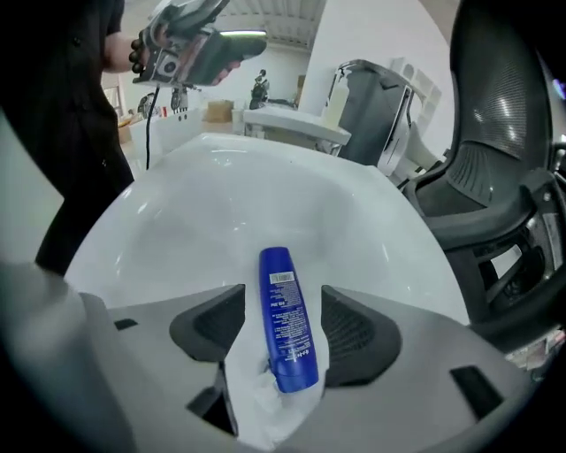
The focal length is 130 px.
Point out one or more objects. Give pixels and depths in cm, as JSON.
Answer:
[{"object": "bottle", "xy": [285, 314], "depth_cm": 13.1}]

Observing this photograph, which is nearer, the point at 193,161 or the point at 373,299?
the point at 373,299

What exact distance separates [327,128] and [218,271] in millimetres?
618

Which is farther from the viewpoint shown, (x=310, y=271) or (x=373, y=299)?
(x=310, y=271)

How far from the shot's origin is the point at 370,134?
77.9cm

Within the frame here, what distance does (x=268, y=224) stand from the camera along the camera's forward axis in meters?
0.234

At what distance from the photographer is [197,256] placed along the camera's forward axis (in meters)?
0.180

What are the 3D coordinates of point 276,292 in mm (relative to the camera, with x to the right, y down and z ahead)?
(-10, 82, 147)

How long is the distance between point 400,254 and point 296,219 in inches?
6.44

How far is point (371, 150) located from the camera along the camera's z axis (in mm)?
865

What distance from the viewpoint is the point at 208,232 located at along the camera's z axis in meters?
0.202

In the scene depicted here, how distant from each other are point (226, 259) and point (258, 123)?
1.806ft

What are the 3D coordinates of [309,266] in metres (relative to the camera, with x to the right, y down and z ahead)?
(0.041, 0.071, 0.210)

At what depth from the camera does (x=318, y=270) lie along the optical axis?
20.6 centimetres

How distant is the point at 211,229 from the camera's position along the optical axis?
20.5 cm

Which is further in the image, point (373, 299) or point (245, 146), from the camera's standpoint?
point (245, 146)

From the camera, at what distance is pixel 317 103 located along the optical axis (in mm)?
1000

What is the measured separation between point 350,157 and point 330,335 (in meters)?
1.160
